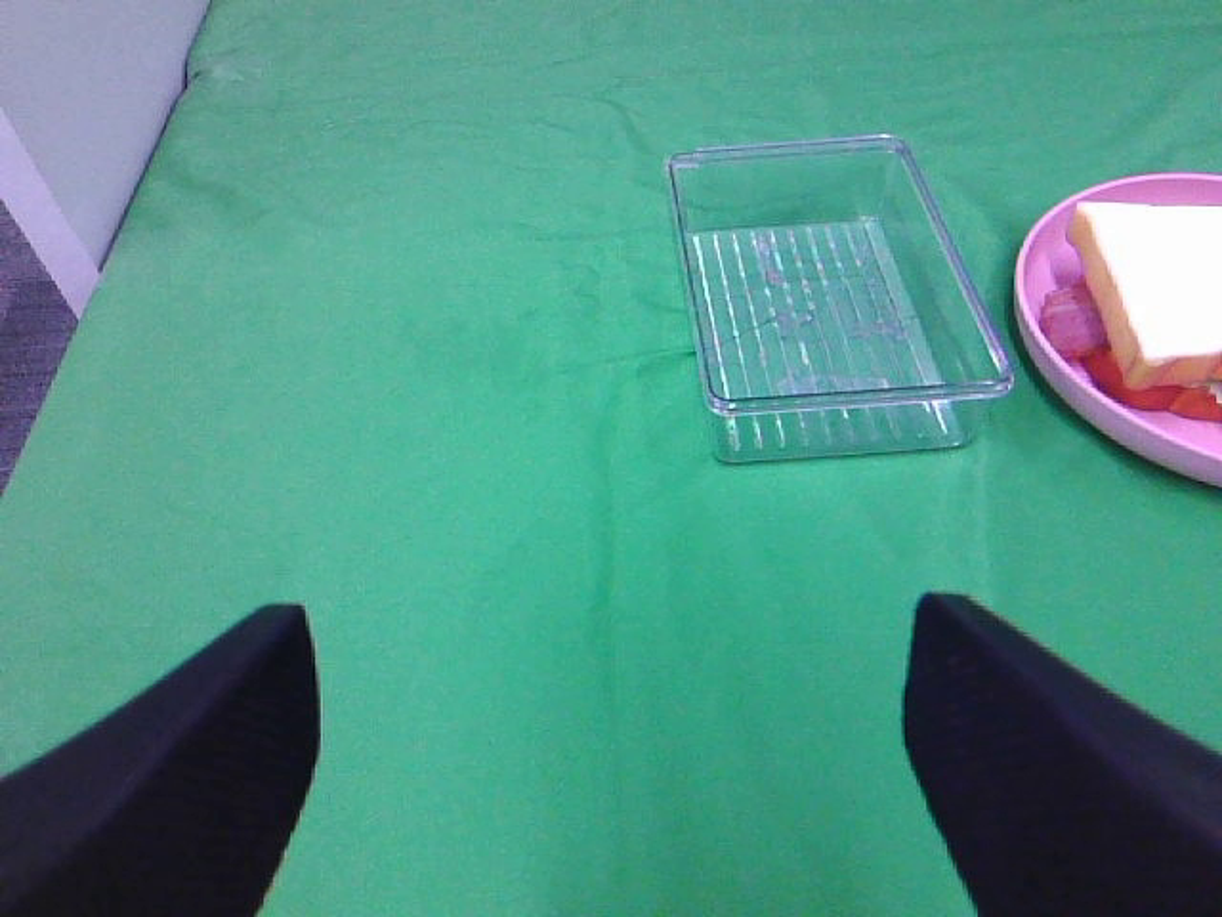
is the tray over 9 centimeters wide
(A) No
(B) Yes
B
What's the depth of the tray in this frame?
(A) 52.0 centimeters
(B) 106.7 centimeters
A
